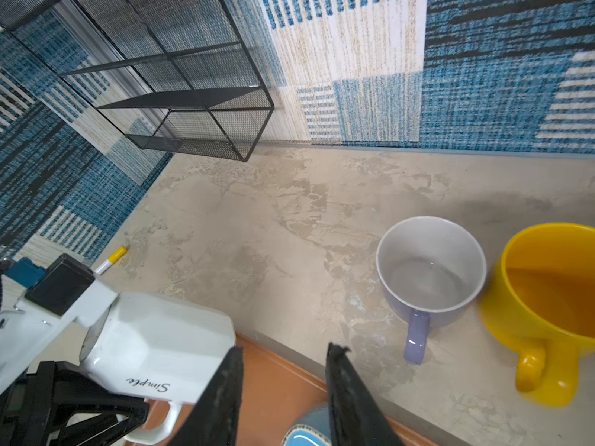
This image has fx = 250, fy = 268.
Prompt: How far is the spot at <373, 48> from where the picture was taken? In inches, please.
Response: Looks like 13.5 inches.

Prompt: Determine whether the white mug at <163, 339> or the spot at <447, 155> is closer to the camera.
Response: The white mug at <163, 339> is in front.

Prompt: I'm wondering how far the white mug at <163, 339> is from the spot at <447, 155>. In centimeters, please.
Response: The distance is about 42.0 centimeters.

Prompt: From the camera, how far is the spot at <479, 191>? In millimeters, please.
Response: Approximately 341 millimeters.

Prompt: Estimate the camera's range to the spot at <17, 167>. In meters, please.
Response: Estimated at 0.462 meters.

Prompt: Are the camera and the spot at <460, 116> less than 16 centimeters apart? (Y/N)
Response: N

